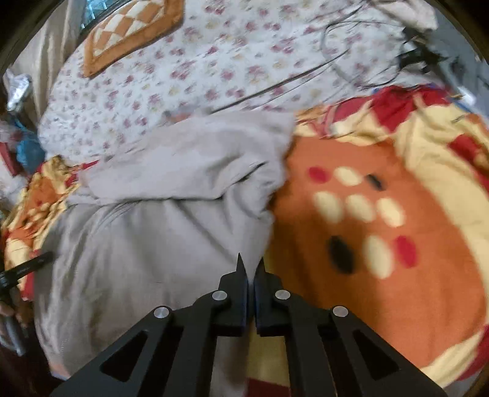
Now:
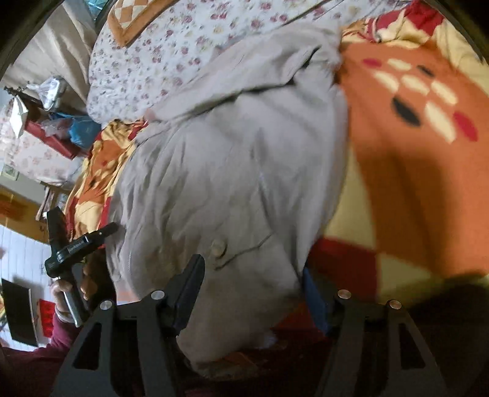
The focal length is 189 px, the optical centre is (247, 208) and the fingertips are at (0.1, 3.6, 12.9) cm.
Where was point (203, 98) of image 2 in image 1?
[133, 191]
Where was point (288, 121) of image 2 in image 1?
[209, 248]
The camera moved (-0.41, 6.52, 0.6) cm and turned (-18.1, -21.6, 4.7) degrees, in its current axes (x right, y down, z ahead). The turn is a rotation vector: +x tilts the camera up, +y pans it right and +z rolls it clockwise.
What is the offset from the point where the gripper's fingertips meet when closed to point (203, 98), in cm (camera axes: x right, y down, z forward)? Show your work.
Same point in image 1: (133, 191)
Lens distortion: too large to triangulate
Depth: about 21.5 cm
Right of the camera: about -5.9 cm
Down from the camera: about -14.8 cm
From the fingertips = (right, down, depth) - fingertips = (-5.9, -14.8, 21.5) - (0.1, 3.6, 12.9) = (-6.0, -18.4, 8.6) cm
Between the fingers? no
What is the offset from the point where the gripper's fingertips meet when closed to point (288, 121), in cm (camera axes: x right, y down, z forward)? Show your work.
Same point in image 1: (209, 248)
Lens distortion: too large to triangulate
Depth: about 14.8 cm
Right of the camera: about 3.5 cm
Down from the camera: about -7.6 cm
From the fingertips = (right, down, depth) - fingertips = (3.5, -7.6, 14.8) - (0.1, 3.6, 12.9) = (3.4, -11.2, 1.9) cm
Between the fingers? no
